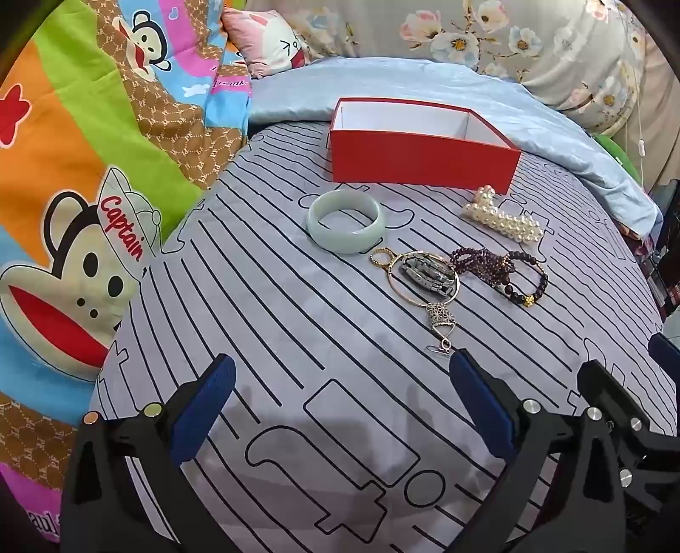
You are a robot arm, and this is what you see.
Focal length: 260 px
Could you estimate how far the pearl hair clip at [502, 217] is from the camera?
From where the picture was taken, the pearl hair clip at [502, 217] is about 22.5 cm away.
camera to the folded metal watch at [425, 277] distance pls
The depth of the folded metal watch at [425, 277] is 20.1 cm.
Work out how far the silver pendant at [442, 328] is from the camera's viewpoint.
The silver pendant at [442, 328] sits 18.1 cm from the camera.
